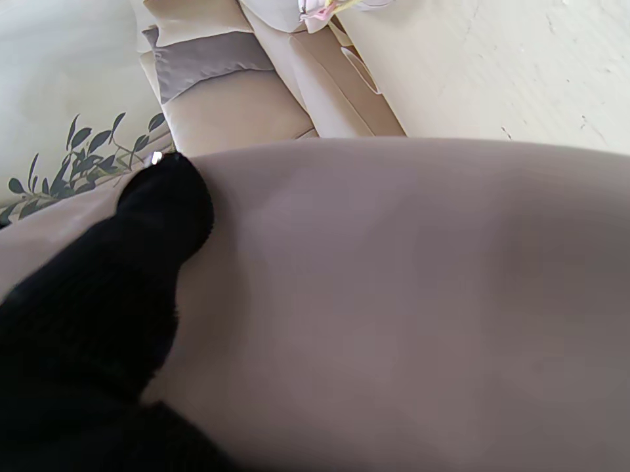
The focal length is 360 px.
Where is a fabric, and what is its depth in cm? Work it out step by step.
Position in the image: (199, 59)
Edges: (157, 75), (258, 44)
Span in pixels = √((258 − 157)² + (75 − 44)²) = 106 px
Physical span ≈ 18.8 cm
Depth = focal length × physical span / span in pixels = 360 × 18.8 / 106 = 63.8 cm
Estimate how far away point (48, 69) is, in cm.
64.0
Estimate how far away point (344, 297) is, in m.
0.097
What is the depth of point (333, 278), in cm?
9.9
